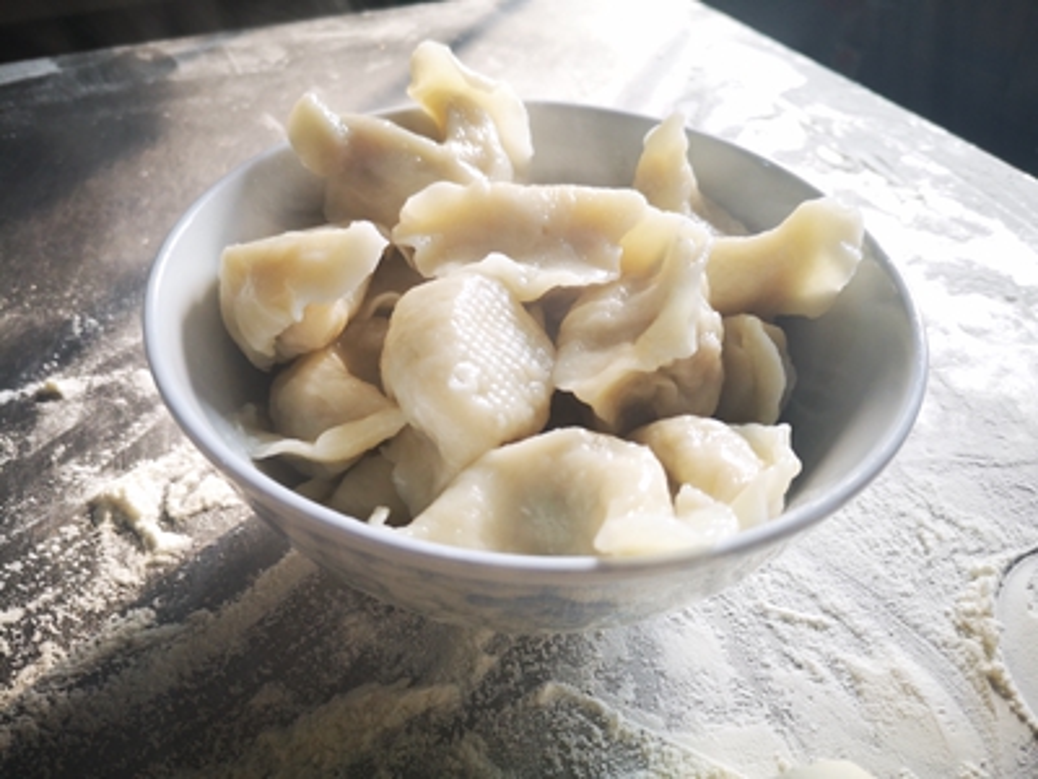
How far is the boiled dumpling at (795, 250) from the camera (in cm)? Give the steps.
Edge pixels: (709, 257), (862, 257)
Actual size: about 3.7 cm
Apparent size = 862 - 709 = 153 px
Focal length: about 810 px
Depth = focal length * actual size / apparent size = 810 * 3.7 / 153 = 19.6 cm
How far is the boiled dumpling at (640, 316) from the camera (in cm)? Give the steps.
Edge pixels: (649, 210), (647, 422)
Actual size: about 4.9 cm
Apparent size = sqrt((649 - 647)^2 + (422 - 210)^2) = 212 px
Depth = focal length * actual size / apparent size = 810 * 4.9 / 212 = 18.7 cm
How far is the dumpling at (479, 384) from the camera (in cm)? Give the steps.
Edge pixels: (412, 288), (521, 438)
Actual size: about 4.0 cm
Apparent size = sqrt((521 - 412)^2 + (438 - 288)^2) = 185 px
Depth = focal length * actual size / apparent size = 810 * 4.0 / 185 = 17.5 cm
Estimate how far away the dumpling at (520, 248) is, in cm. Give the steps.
Edge pixels: (391, 237), (621, 247)
Actual size: about 5.5 cm
Apparent size = sqrt((621 - 391)^2 + (247 - 237)^2) = 230 px
Depth = focal length * actual size / apparent size = 810 * 5.5 / 230 = 19.4 cm
